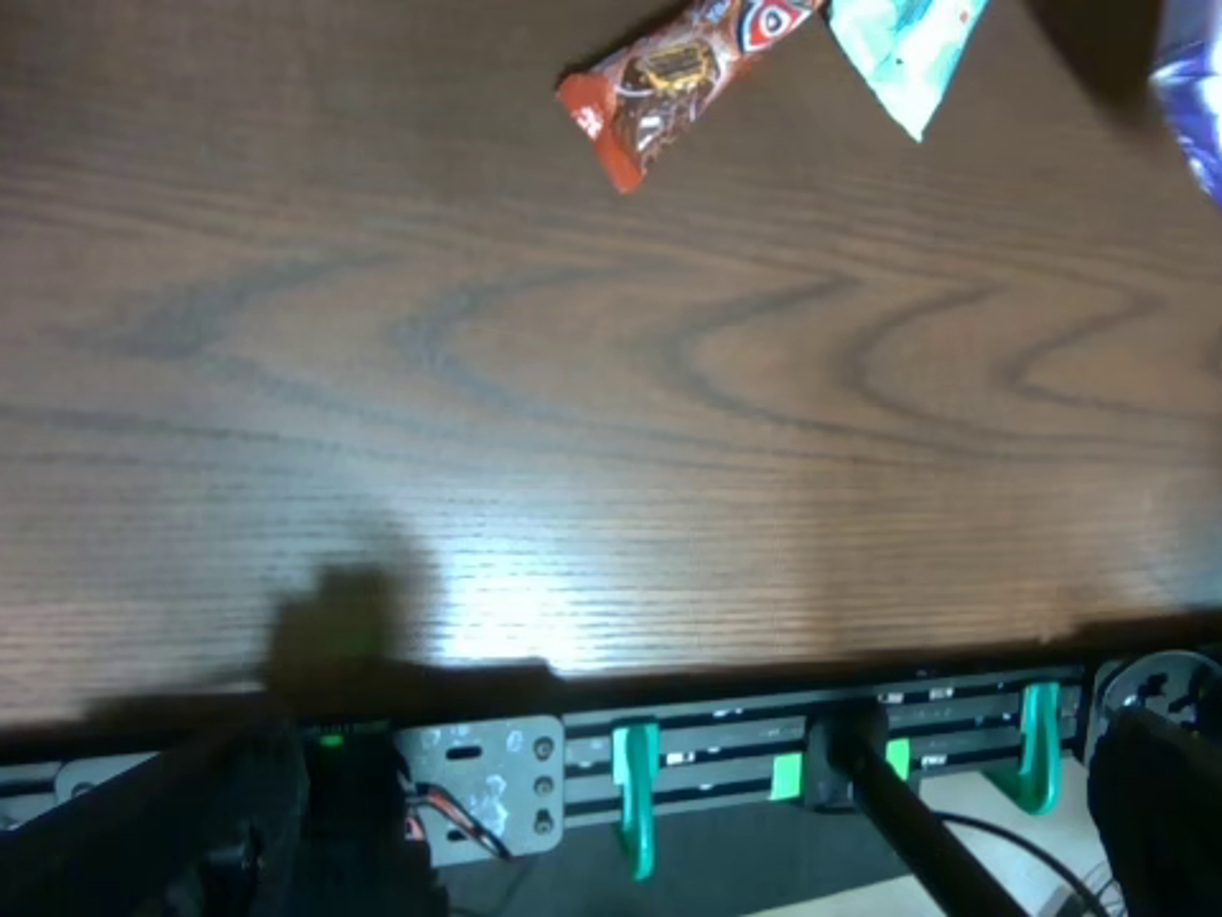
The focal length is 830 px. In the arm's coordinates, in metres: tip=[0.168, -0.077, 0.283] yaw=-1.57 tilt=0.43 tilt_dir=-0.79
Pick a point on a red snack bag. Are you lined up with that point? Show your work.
Red snack bag: at (635, 100)
Where the gripper would land: (493, 433)
Gap right in the image ≈ 0.061 m
Gap up in the image ≈ 0.143 m
Image right, in the arm's axes = (cos(yaw), sin(yaw)) = (cos(-1.57), sin(-1.57)) = (0.001, -1.000)
Image up, in the arm's axes = (-sin(yaw), cos(yaw)) = (1.000, 0.001)
Move = gap right × image right + gap up × image up = 0.061 × (0.001, -1.000) + 0.143 × (1.000, 0.001) = (0.143, -0.061) m
New position = tip + move = (0.168, -0.077) + (0.143, -0.061) = (0.311, -0.138) m
Length of the move = √(0.143² + (-0.061)²) = 0.155 m
Lined up (within 0.02 m)? 0.155 ≥ 0.02, so no
